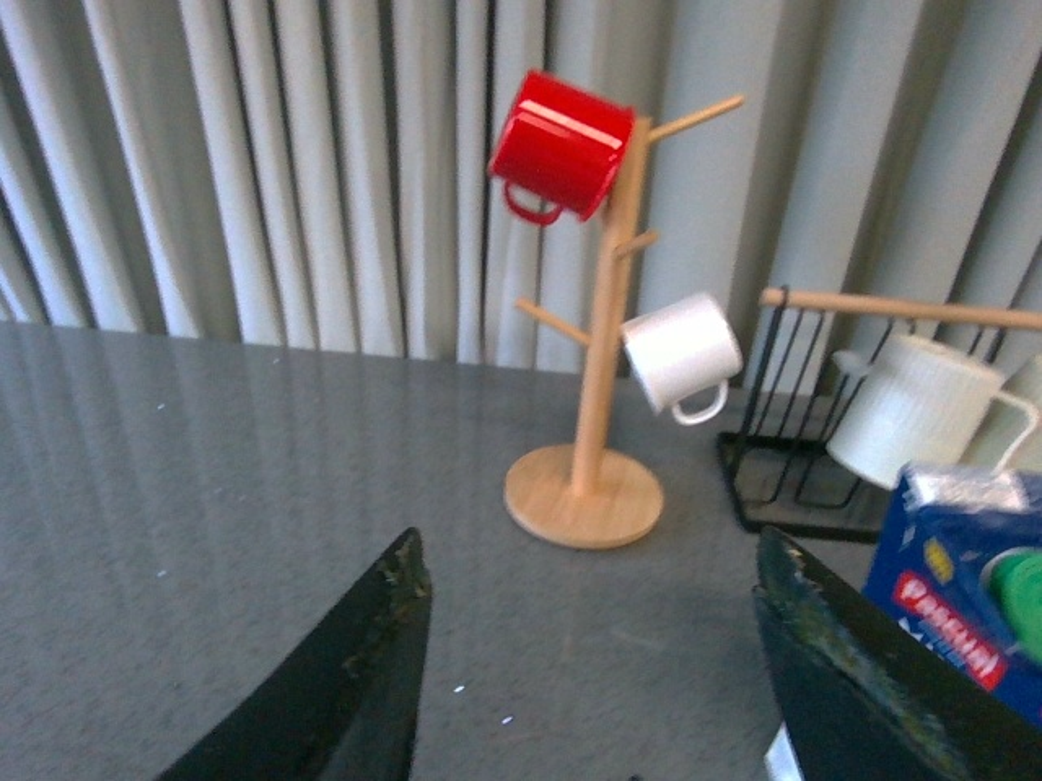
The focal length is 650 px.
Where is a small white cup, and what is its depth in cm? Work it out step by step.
Pixel: (684, 355)
Edge pixels: (639, 382), (737, 342)
Size in the image = sqrt((737 - 639)^2 + (382 - 342)^2) = 106 px
Physical size: about 7.0 cm
Distance = focal length * physical size / size in the image = 650 * 7.0 / 106 = 42.9 cm
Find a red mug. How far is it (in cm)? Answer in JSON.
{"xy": [557, 143], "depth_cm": 35.1}
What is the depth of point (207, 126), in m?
0.62
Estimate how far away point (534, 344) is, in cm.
70.9
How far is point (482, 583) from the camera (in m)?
0.43
